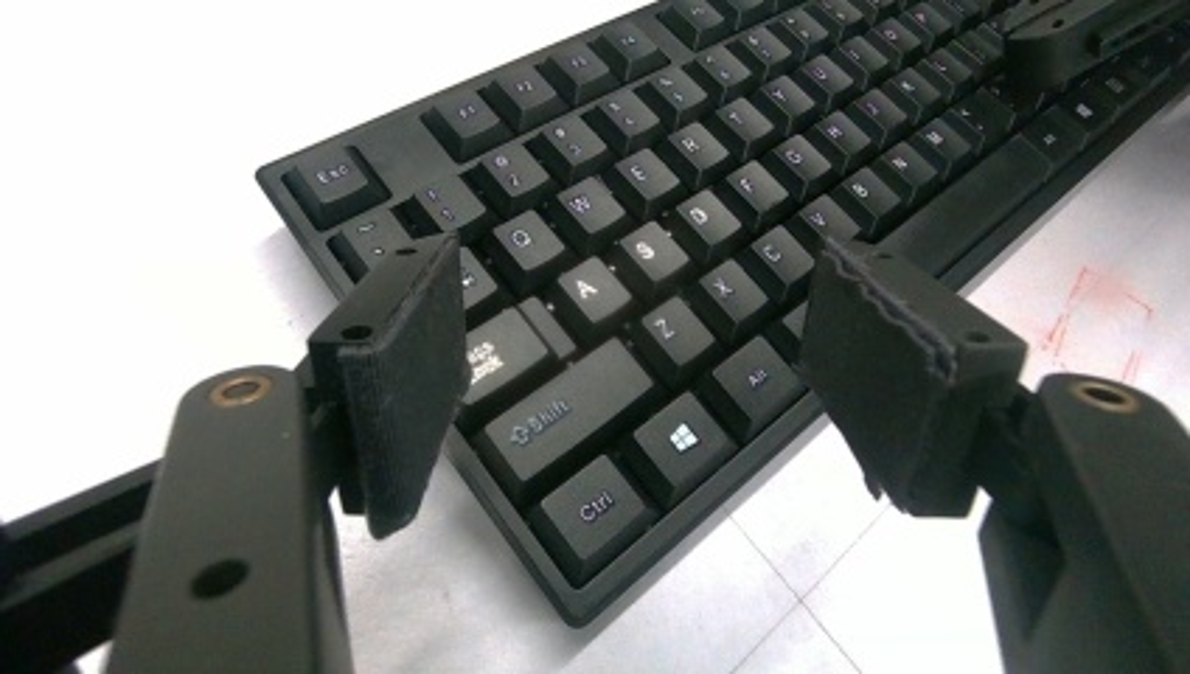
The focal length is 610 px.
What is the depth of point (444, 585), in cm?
12.5
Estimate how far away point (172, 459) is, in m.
0.063
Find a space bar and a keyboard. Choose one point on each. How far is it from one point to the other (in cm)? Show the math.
Space bar: at (944, 231), depth ≈ 16.9 cm
Keyboard: at (641, 167), depth ≈ 15.8 cm
Offset across the image ≈ 8.7 cm
Depth offset = 16.9 - 15.8 = 1.1 cm
Straight-line distance = sqrt(offset across the image^2 + depth offset^2) = sqrt(8.7^2 + 1.1^2) = 8.8 cm
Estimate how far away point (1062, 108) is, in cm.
20.0
